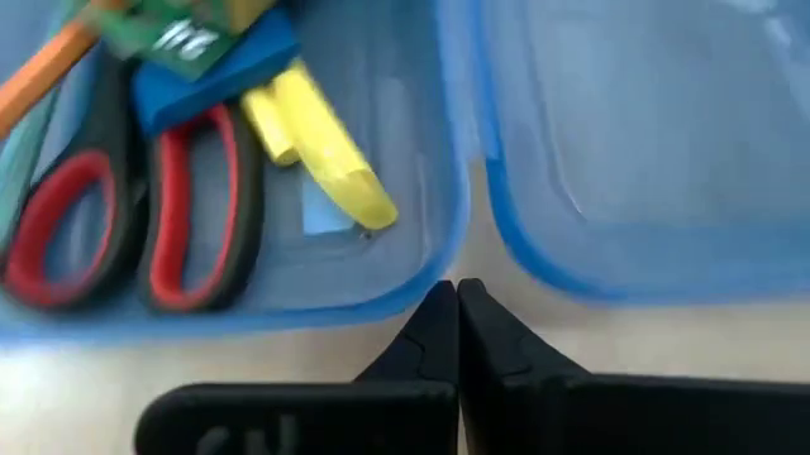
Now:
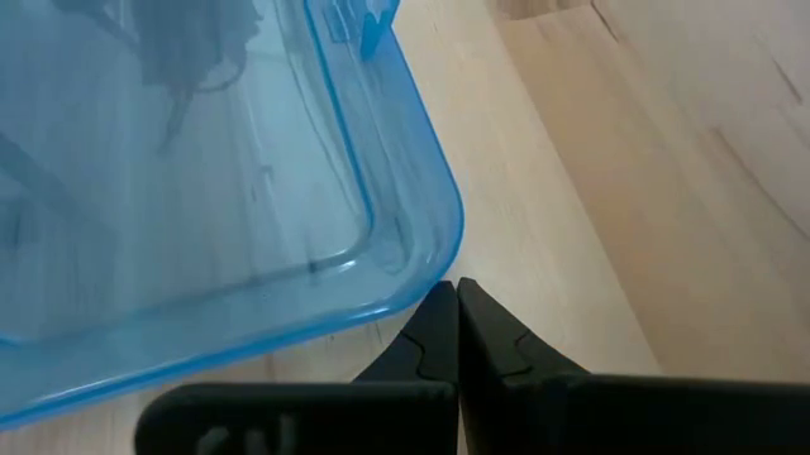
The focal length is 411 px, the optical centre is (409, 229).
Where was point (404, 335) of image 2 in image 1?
on the gripper
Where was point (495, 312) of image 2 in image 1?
on the gripper
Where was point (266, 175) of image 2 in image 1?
[577, 127]
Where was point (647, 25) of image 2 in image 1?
out of view
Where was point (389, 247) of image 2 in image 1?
[717, 222]
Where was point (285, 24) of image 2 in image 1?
out of view
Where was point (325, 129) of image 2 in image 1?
[638, 88]
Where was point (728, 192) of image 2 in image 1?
out of view
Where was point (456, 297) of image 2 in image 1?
on the gripper
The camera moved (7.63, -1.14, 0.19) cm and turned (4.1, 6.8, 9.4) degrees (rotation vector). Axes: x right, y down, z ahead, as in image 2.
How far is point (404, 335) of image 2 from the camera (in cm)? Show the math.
Match in image 1: it moves with the camera, so can't triangulate
Estimated depth ~ 7.2 cm
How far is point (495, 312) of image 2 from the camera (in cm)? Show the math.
Match in image 1: it moves with the camera, so can't triangulate
Estimated depth ~ 8.4 cm
